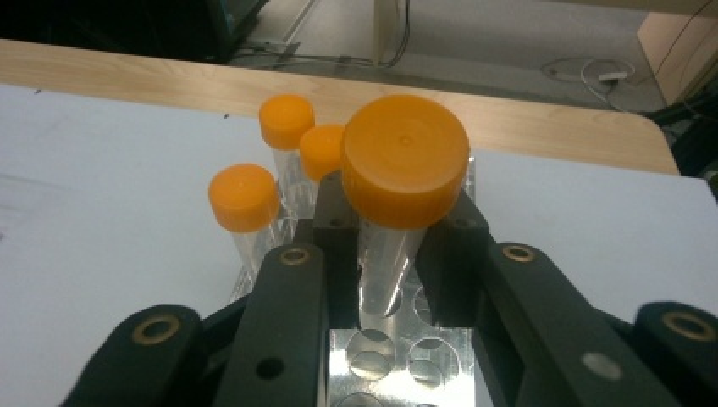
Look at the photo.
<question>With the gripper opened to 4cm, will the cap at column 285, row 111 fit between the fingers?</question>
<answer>Yep</answer>
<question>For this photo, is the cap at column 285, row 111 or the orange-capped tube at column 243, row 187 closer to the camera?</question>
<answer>orange-capped tube</answer>
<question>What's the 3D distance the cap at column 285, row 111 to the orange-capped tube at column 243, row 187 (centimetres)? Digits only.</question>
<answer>4.0</answer>
